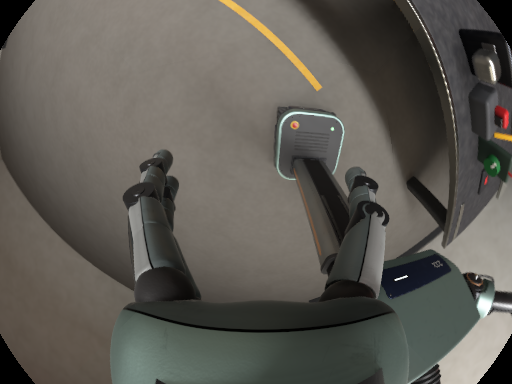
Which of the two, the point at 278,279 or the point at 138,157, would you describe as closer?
the point at 138,157

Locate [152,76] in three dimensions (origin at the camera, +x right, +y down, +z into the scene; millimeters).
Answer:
(-758, -846, 940)

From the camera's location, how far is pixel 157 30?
28.67 inches

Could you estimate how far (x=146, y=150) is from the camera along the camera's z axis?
1.29m

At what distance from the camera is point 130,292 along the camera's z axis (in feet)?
11.33

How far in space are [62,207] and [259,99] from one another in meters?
3.72

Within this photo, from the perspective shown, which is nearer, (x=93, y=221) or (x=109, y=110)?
(x=109, y=110)

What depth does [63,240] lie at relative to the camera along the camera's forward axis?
2.54m

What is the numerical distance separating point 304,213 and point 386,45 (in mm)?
1690

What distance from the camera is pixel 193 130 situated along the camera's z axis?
120.8 cm

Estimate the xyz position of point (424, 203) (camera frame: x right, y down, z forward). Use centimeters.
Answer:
(160.9, 11.0, 113.5)

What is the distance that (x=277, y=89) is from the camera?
103.7 cm

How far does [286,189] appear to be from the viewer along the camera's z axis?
150.6 cm

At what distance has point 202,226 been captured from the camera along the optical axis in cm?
179.7

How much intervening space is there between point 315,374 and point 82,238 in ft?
14.15

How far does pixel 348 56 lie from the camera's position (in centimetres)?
84.8

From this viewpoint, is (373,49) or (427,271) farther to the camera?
(373,49)

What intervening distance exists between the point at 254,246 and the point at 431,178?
2.36 metres

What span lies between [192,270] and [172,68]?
2563 millimetres

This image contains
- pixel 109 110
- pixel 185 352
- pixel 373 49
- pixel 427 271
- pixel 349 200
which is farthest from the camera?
pixel 109 110

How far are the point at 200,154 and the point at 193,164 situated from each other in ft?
0.38

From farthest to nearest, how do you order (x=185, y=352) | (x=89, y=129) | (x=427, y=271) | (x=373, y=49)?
1. (x=89, y=129)
2. (x=373, y=49)
3. (x=427, y=271)
4. (x=185, y=352)

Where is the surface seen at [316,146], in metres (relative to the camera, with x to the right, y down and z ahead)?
(0.371, -0.279, 1.014)
